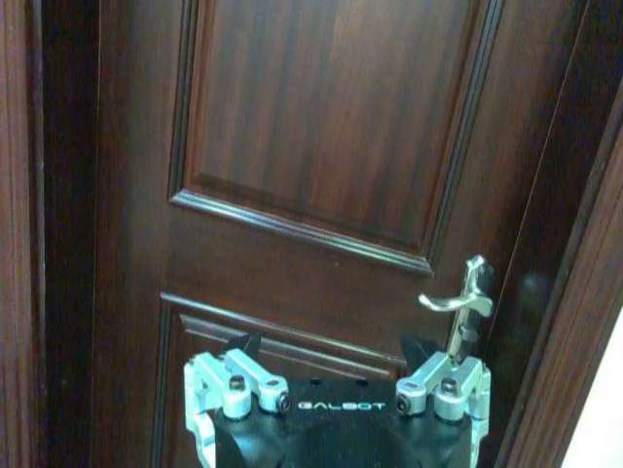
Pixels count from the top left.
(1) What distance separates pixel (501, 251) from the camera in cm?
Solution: 52.0 cm
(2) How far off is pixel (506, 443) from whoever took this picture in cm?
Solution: 48.0 cm
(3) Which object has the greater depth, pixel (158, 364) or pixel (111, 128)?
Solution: pixel (158, 364)
